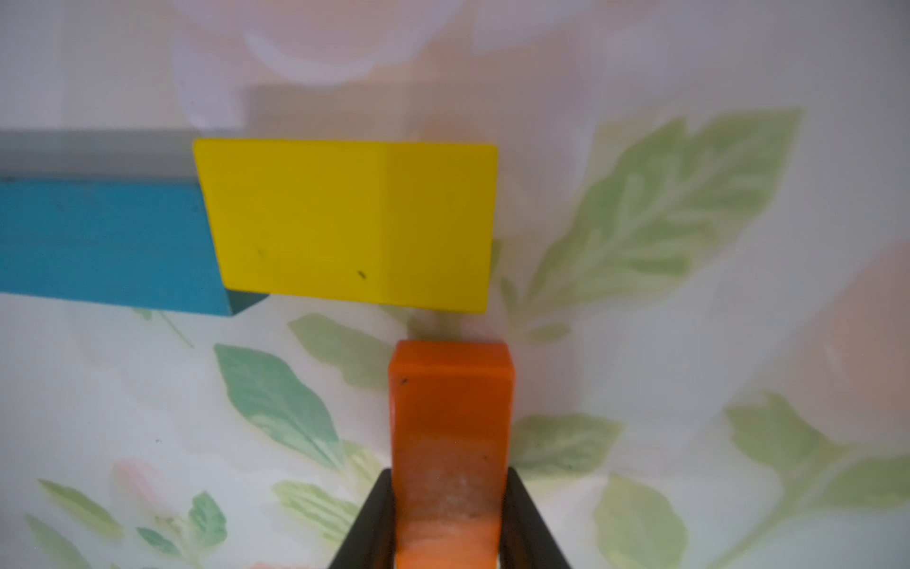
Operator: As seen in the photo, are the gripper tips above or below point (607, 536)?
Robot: Above
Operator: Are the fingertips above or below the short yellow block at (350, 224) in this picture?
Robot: Below
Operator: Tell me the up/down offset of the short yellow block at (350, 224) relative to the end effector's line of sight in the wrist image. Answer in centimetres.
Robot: Up by 7.1 cm
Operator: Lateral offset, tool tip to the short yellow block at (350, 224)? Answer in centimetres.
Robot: Left by 2.0 cm
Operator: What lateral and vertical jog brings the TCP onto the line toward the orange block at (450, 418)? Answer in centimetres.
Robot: Right by 0.0 cm and up by 2.9 cm
